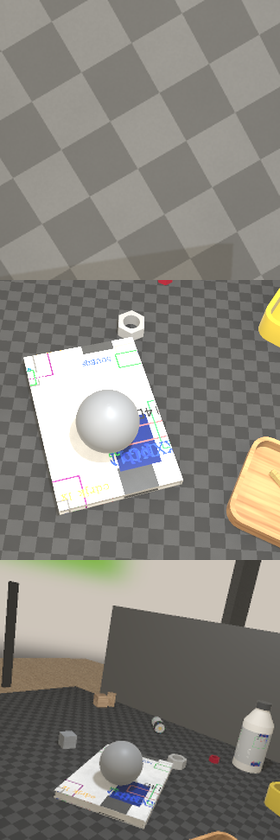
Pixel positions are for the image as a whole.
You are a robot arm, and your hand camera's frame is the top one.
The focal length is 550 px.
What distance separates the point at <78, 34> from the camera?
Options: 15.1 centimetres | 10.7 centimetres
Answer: 15.1 centimetres
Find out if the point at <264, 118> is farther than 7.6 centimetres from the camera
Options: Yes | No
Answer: Yes
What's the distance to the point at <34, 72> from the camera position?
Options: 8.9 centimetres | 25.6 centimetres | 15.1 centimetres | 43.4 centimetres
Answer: 15.1 centimetres
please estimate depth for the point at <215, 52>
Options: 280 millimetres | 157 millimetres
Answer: 157 millimetres
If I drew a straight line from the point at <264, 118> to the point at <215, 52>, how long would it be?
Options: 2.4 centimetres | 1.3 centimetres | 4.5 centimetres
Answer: 2.4 centimetres
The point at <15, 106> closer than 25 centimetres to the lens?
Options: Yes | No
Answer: Yes
